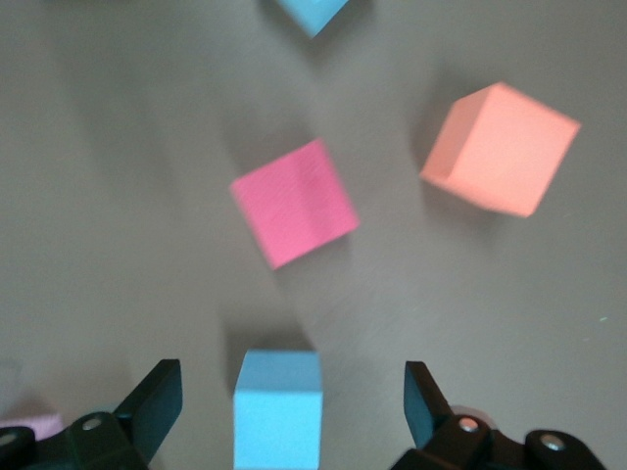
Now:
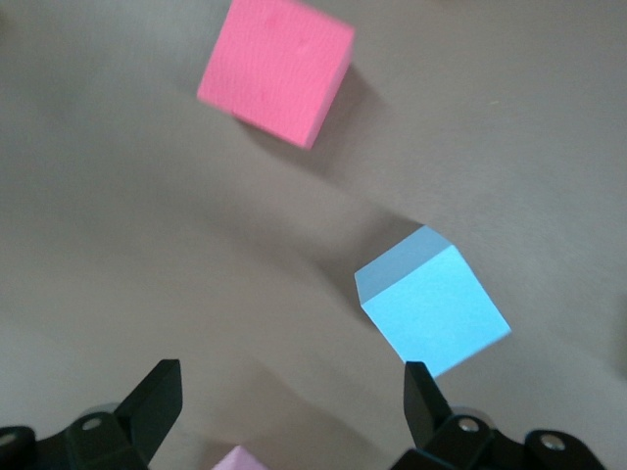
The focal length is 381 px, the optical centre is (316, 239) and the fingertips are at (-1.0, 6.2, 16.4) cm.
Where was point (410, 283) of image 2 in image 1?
[275, 400]
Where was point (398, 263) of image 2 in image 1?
[279, 374]
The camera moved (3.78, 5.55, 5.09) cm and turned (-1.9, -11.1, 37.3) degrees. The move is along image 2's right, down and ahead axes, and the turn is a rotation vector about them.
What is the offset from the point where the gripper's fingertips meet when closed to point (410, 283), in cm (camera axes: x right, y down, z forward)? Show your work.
Same point in image 1: (275, 400)
Lens distortion: small
With the camera's turn undone = (275, 400) rotated by (1.9, 11.1, -37.3) degrees = (447, 358)
Shift in y = 358 − 283 = 75 px
Pixels from centre = 358 − 239 = 119 px
Depth = (focal length × move down − pixels from centre × move ahead) / shift = (381 × 5.55 − 119 × 5.09) / 75 = (2114.55 − 605.71) / 75 = 1508.84 / 75 = 20.1 cm
Right of the camera = (x − centre x) × depth / focal length = (410 − 316) × 20.1 / 381 = 5.0 cm
Down from the camera = (y − centre y) × depth / focal length = (283 − 239) × 20.1 / 381 = 2.3 cm
From the fingertips = (right, down, depth) − fingertips = (5.0, 2.3, 20.1) − (-1.0, 6.2, 16.4) = (6.0, -3.9, 3.7) cm
If I closed now, would that point be between the fingertips? no
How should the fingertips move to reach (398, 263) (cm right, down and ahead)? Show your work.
Same point in image 1: (279, 374)
Lens distortion: small
With the camera's turn undone = (279, 374) rotated by (1.9, 11.1, -37.3) degrees = (434, 335)
Shift in y = 335 − 263 = 72 px
Pixels from centre = 335 − 239 = 96 px
Depth = (focal length × move down − pixels from centre × move ahead) / shift = (381 × 5.55 − 96 × 5.09) / 72 = (2114.55 − 488.64) / 72 = 1625.91 / 72 = 22.6 cm
Right of the camera = (x − centre x) × depth / focal length = (398 − 316) × 22.6 / 381 = 4.9 cm
Down from the camera = (y − centre y) × depth / focal length = (263 − 239) × 22.6 / 381 = 1.4 cm
From the fingertips = (right, down, depth) − fingertips = (4.9, 1.4, 22.6) − (-1.0, 6.2, 16.4) = (5.9, -4.8, 6.2) cm
If I closed now, would that point be between the fingertips? no
